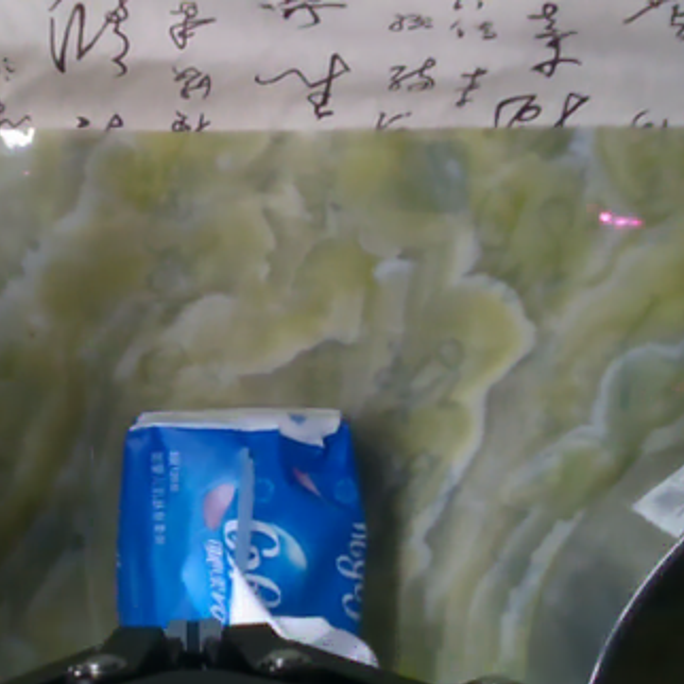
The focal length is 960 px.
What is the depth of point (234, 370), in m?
0.439
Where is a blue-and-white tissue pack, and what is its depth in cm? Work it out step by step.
Location: (243, 540)
Endpoints: (120, 536), (366, 536)
Size in the image = 366 - 120 = 246 px
Real size ≈ 10.7 cm
Distance = focal length * real size / size in the image = 960 * 10.7 / 246 = 41.8 cm
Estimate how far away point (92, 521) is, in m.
0.446
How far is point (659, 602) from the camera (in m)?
0.429
